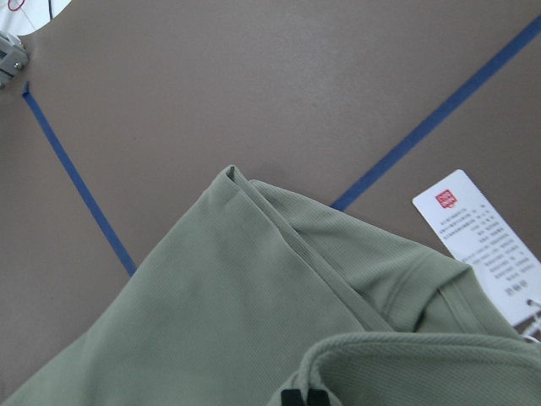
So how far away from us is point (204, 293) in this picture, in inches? 12.1
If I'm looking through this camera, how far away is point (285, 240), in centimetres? 29.6
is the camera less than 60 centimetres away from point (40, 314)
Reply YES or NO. YES
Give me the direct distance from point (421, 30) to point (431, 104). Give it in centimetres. 6.4
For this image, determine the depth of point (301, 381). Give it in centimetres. 18.0
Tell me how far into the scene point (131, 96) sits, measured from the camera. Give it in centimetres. 38.4
